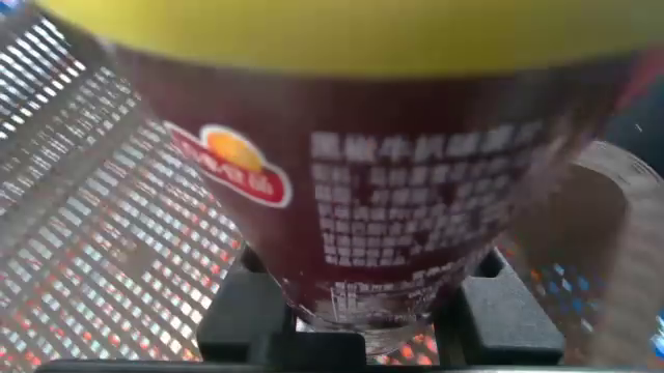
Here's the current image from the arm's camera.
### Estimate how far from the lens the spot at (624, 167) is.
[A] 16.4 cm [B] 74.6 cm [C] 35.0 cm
A

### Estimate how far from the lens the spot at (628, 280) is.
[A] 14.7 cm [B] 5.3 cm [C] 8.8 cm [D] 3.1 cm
A

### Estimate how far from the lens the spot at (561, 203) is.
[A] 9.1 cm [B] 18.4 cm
B

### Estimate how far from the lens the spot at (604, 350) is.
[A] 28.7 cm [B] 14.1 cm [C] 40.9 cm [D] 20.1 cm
B

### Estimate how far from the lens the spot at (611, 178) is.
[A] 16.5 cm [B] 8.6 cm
A

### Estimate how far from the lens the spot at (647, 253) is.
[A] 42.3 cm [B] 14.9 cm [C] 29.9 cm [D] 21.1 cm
B

